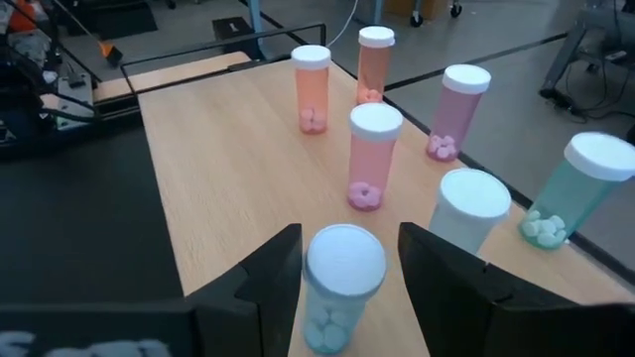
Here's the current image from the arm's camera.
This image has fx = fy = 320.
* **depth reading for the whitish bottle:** 11.5cm
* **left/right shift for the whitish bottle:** right: 4.5cm
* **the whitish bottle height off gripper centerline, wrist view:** up: 0.5cm
